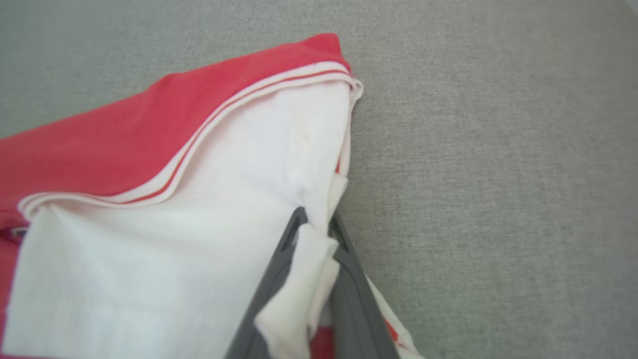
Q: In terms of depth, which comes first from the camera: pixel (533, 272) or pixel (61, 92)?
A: pixel (533, 272)
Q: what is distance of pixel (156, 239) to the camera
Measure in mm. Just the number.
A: 114
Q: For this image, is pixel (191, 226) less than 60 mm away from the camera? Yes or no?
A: No
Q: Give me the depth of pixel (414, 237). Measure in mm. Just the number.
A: 115
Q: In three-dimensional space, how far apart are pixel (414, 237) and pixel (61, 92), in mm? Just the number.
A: 247
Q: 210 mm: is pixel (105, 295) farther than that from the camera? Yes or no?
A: No
